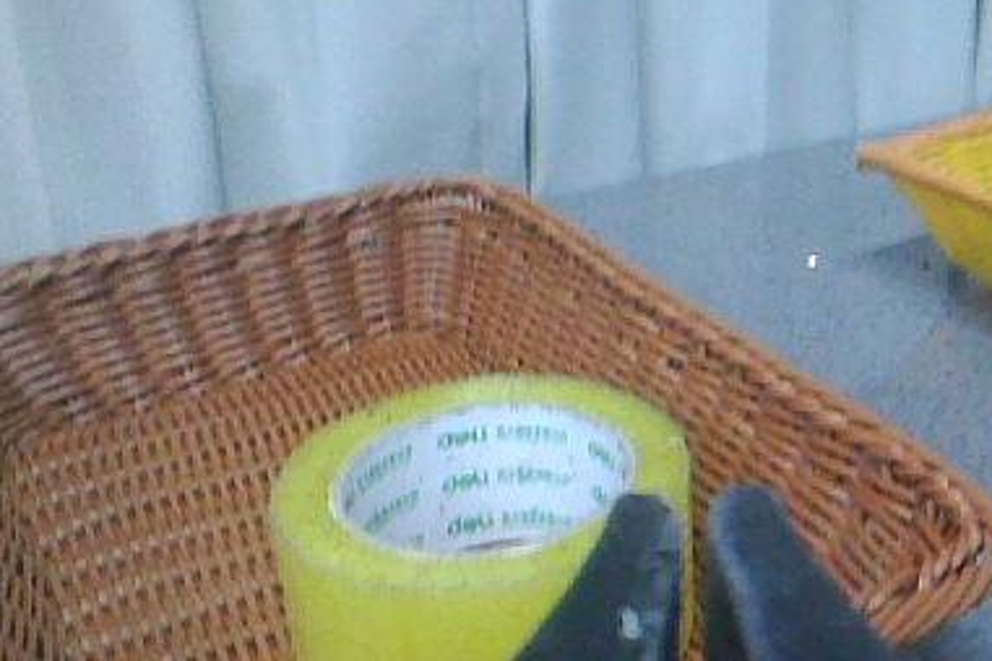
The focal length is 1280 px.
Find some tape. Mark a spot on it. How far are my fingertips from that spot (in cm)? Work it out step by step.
Where the fingertips would meet: pixel (684, 643), depth: about 11.6 cm
Tape: pixel (441, 513), depth: about 38.3 cm
Forward = object depth - fingertip depth = 38.3 - 11.6 = 26.7 cm
Right of the fingertips: about -7.3 cm
Down from the fingertips: about 3.7 cm
Straight-line distance = sqrt(forward^2 + right^2 + down^2) = sqrt(26.7^2 + (-7.3)^2 + 3.7^2) = 27.9 cm
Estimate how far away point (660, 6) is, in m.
0.76
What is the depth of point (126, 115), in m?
0.61
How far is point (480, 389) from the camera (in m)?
0.39
